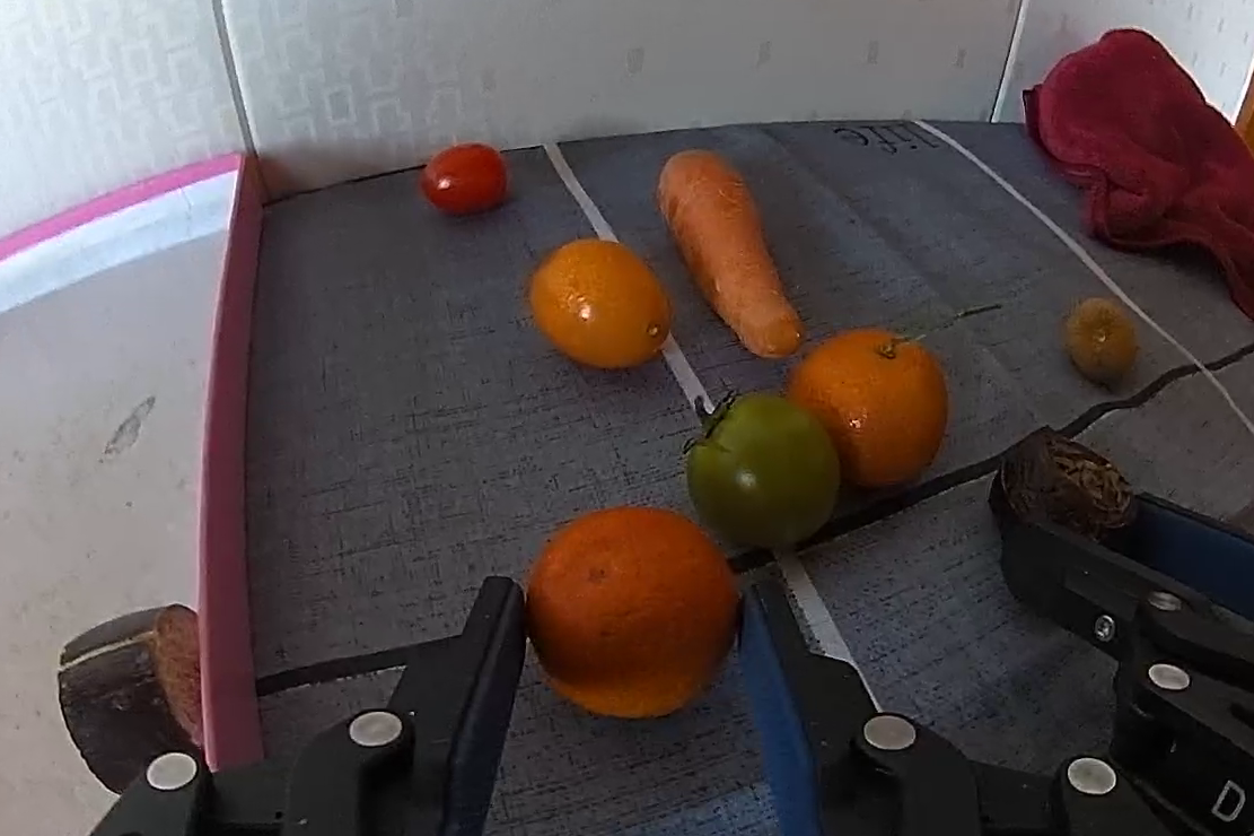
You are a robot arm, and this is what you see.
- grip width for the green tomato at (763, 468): 3.3 cm
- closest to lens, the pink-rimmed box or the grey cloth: the pink-rimmed box
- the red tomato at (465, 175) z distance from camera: 23.1 cm
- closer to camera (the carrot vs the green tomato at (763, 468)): the green tomato
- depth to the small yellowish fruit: 18.3 cm
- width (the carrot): 2.5 cm
